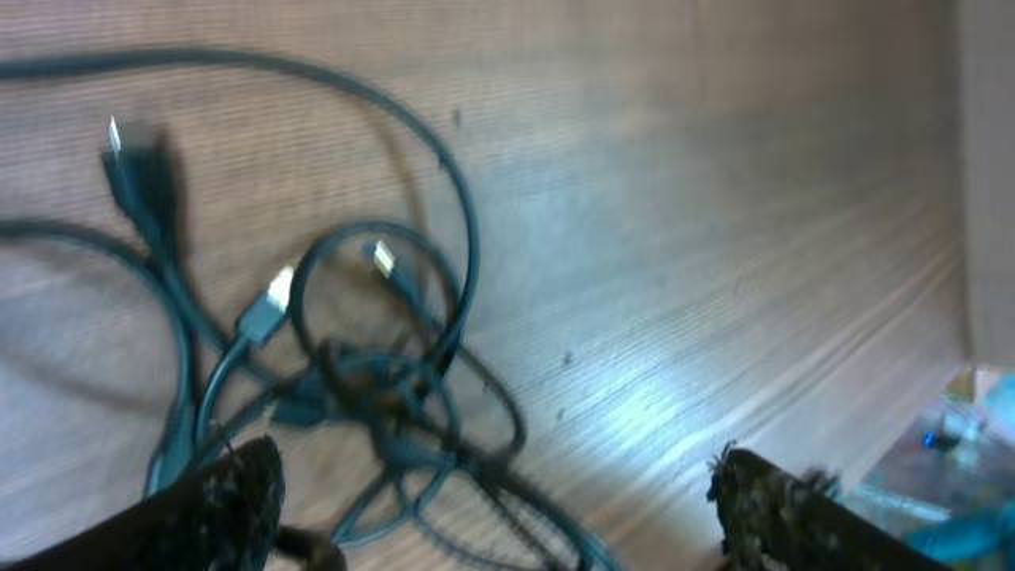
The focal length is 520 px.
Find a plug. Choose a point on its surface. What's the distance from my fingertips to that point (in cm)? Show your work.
Where the fingertips would meet: at (503, 469), depth ≈ 9.5 cm
Plug: at (135, 159), depth ≈ 19.0 cm
Ahead = object depth - fingertip depth = 19.0 - 9.5 = 9.5 cm
Right of the fingertips ≈ -13.8 cm
Down from the fingertips ≈ -8.1 cm
Distance = sqrt(ahead^2 + right^2 + down^2) = sqrt(9.5^2 + (-13.8)^2 + (-8.1)^2) = 18.6 cm
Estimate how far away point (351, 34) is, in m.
0.231
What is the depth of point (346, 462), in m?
0.241
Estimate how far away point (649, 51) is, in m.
0.332
